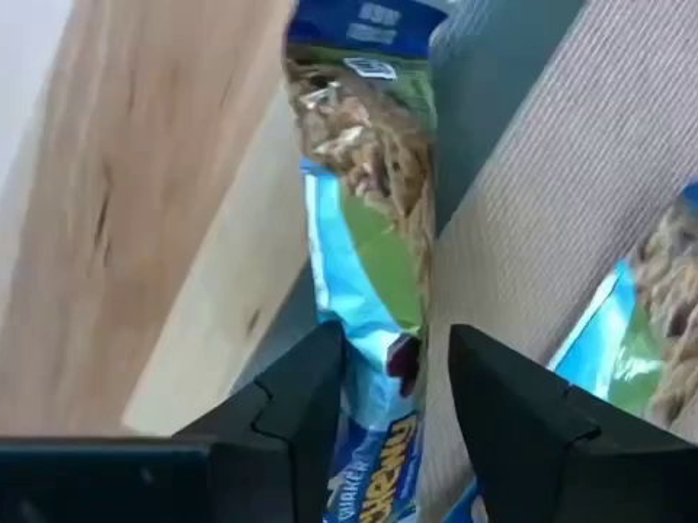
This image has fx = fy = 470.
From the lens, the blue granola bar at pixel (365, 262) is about 9 cm away.
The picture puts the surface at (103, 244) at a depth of 12 cm.
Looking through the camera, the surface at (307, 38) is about 9 cm away.
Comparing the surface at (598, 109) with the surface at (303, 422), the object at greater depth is the surface at (598, 109).
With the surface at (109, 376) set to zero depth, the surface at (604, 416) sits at -6 cm.
